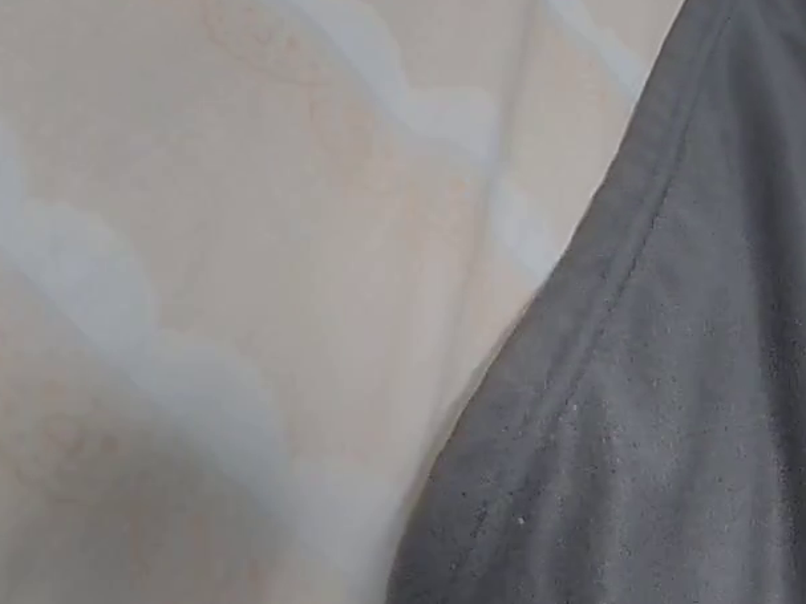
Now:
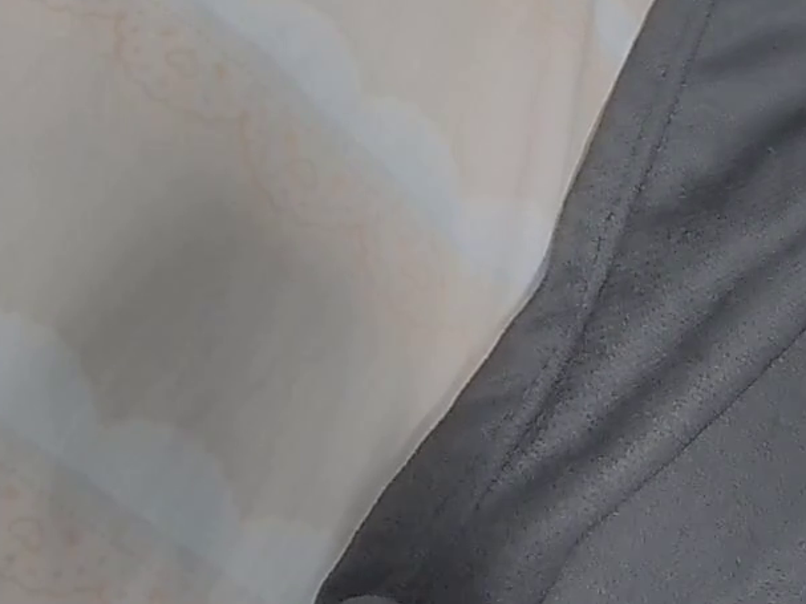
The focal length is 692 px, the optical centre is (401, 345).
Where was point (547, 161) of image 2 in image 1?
[410, 407]
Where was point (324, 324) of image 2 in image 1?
out of view
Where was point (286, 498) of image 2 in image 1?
out of view
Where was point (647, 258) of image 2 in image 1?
[539, 530]
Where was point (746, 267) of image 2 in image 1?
[676, 528]
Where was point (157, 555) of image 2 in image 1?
out of view
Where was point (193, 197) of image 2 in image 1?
out of view
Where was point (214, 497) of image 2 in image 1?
out of view
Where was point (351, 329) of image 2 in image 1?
out of view
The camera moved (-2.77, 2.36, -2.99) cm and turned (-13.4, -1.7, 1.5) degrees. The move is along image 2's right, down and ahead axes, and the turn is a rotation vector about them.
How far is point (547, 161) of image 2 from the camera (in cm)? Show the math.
Match in image 1: (410, 407)
Lens distortion: small
With the camera's turn undone = (410, 407) rotated by (13.4, 1.7, -1.5) degrees = (430, 244)
Disparity in x = 430 - 547 = -117 px
Pixels from centre = 430 - 401 = 29 px
Depth = (focal length × move right - pixels from centre × move ahead) / disparity = (692 × (-2.77) - 29 × (-2.99)) / (-117) = (-1916.84 - (-86.71)) / (-117) = -1830.13 / (-117) = 15.6 cm
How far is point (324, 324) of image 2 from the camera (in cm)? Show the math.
Match in image 1: out of view, so can't triangulate
Depth ≈ 12.4 cm
